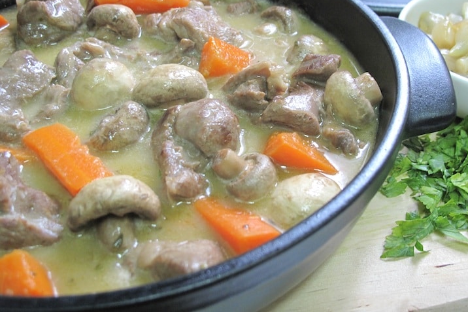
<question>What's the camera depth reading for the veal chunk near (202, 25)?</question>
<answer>0.418 m</answer>
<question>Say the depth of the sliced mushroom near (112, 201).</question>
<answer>0.308 m</answer>
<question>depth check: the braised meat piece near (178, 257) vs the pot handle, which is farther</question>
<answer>the pot handle</answer>
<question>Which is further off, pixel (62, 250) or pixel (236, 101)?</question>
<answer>pixel (236, 101)</answer>
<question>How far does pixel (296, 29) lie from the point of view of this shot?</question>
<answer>0.446 m</answer>
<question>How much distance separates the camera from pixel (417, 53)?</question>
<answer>0.380 m</answer>
